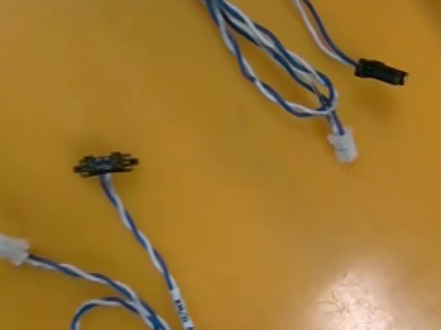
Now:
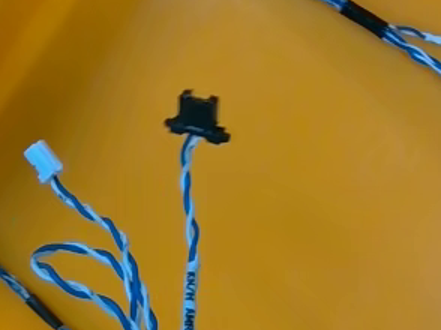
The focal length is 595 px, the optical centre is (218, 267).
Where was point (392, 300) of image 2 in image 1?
out of view
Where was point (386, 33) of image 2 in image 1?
out of view
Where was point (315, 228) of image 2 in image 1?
out of view
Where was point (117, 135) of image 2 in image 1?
out of view
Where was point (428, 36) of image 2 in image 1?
out of view
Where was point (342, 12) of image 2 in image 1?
out of view
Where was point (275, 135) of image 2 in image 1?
out of view
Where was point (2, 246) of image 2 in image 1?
out of view
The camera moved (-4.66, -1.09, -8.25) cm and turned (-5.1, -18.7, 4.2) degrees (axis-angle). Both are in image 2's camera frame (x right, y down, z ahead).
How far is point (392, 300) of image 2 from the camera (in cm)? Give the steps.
In image 1: out of view, so can't triangulate
Depth by eye ≈ 24.2 cm
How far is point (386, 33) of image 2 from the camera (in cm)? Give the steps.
In image 1: out of view, so can't triangulate
Depth by eye ≈ 21.2 cm
